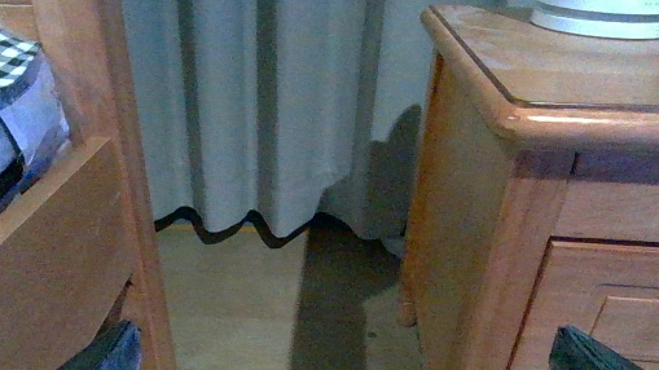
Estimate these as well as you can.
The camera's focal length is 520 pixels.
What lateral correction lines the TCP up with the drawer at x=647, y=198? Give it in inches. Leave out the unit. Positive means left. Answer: -8.6
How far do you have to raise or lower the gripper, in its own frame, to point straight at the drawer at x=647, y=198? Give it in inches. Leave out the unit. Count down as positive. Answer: 3.0
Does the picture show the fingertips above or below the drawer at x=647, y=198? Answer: below
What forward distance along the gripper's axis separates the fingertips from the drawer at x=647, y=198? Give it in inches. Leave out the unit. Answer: 8.8
